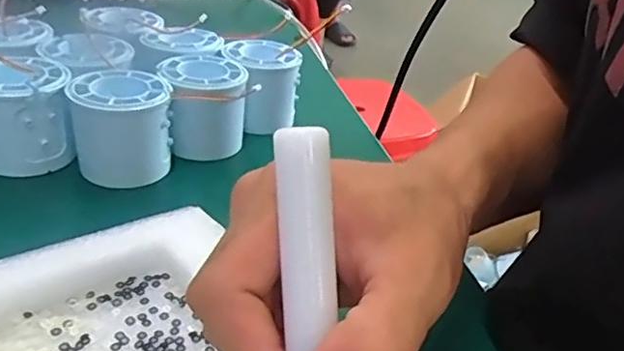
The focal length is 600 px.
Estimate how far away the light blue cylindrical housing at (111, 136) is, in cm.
35.4
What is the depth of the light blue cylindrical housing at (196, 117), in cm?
39.6
